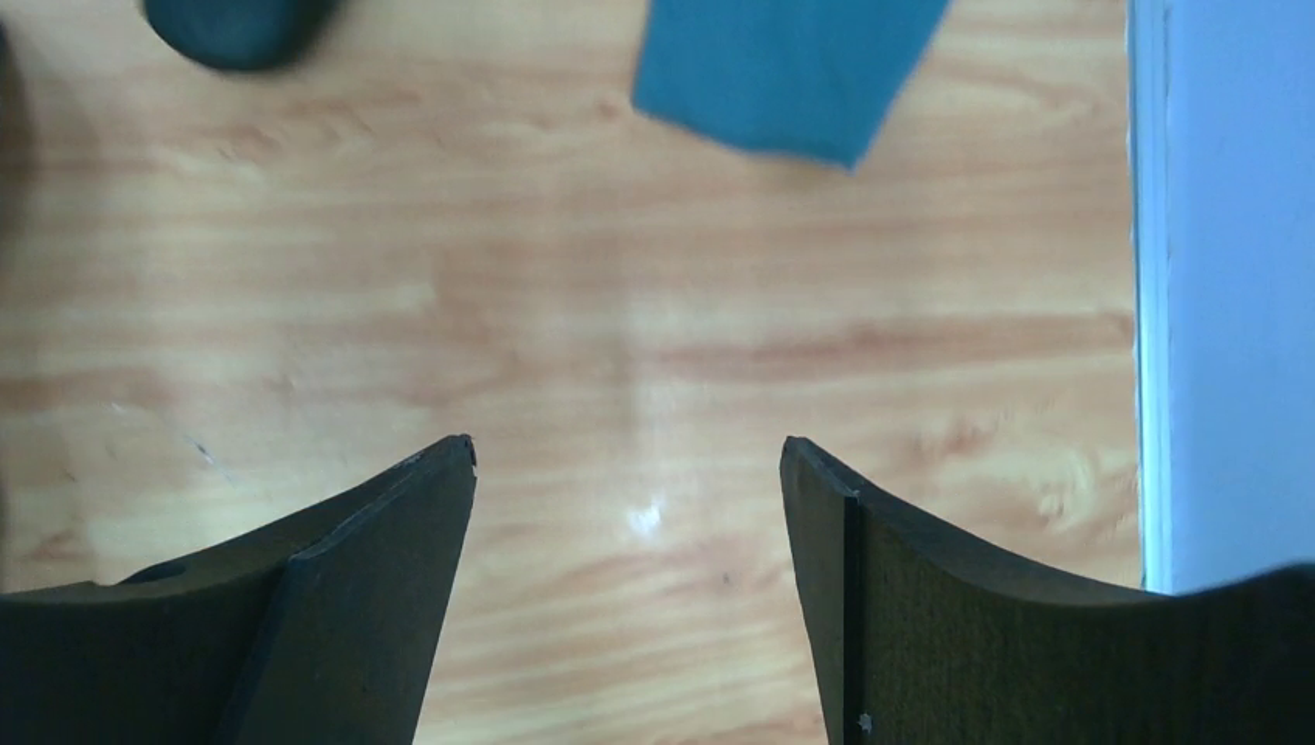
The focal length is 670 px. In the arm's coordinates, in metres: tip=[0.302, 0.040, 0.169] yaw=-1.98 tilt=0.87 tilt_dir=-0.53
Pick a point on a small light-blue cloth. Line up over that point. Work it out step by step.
Small light-blue cloth: at (774, 73)
Going straight down, the gripper lands at: (589, 408)
Error right in the picture ≈ 0.079 m
Error up in the picture ≈ 0.148 m
Picture right, in the arm's axes = (cos(yaw), sin(yaw)) = (cos(-1.98), sin(-1.98)) = (-0.398, -0.917)
Picture up, in the arm's axes = (-sin(yaw), cos(yaw)) = (0.917, -0.398)
Move = error right * picture right + error up * picture up = 0.079 * (-0.398, -0.917) + 0.148 * (0.917, -0.398) = (0.104, -0.131) m
Goal = tip + move = (0.302, 0.040) + (0.104, -0.131) = (0.406, -0.091) m
Length of the move = sqrt(0.104^2 + (-0.131)^2) = 0.167 m
Lined up before the move (within 0.02 m)? 0.167 >= 0.02, so no
